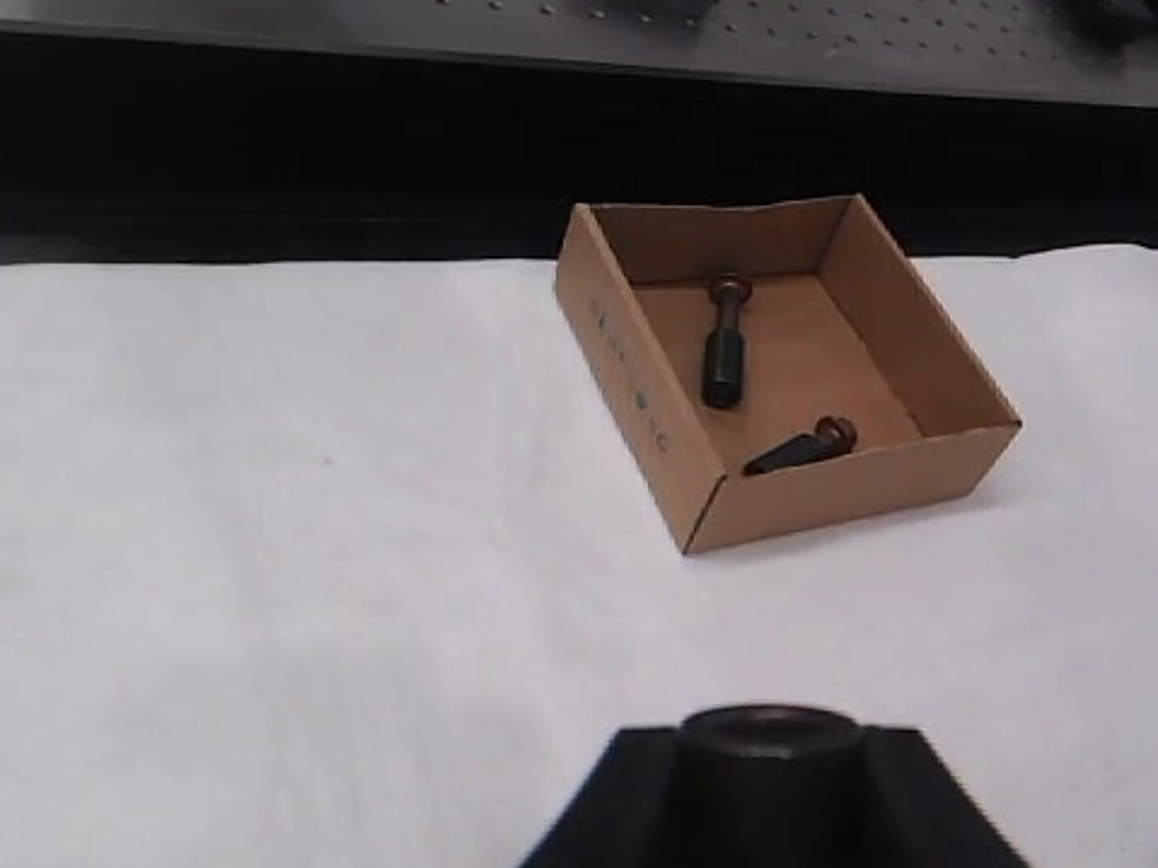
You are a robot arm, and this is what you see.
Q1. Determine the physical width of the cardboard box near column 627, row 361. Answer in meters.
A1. approximately 0.158 m

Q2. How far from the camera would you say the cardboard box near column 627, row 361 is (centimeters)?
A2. approximately 47.4 cm

